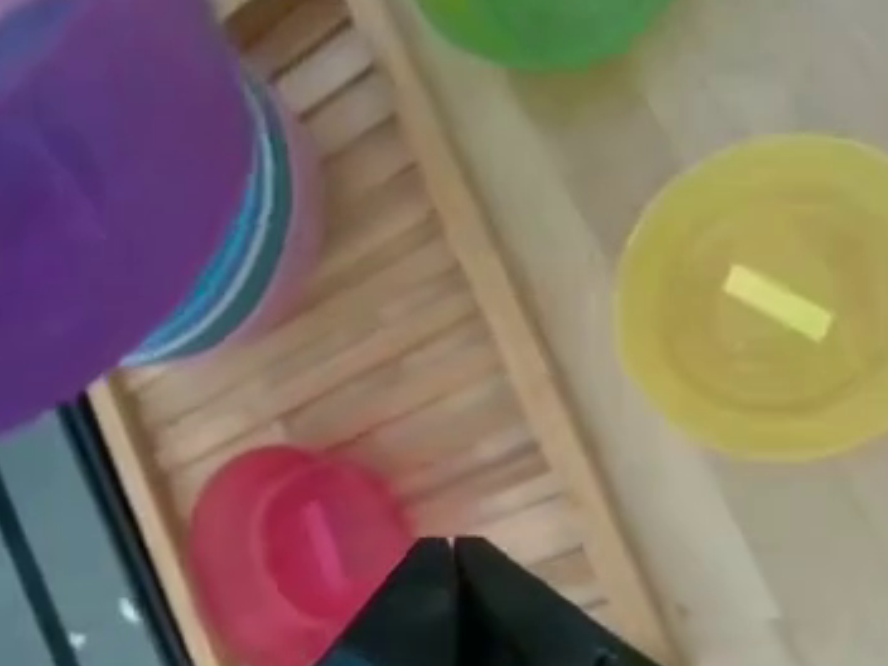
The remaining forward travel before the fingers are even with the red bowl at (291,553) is 11.8 in.
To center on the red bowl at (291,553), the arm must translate left.
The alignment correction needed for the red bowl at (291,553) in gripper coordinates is 2.6 in to the left and 6.2 in down.
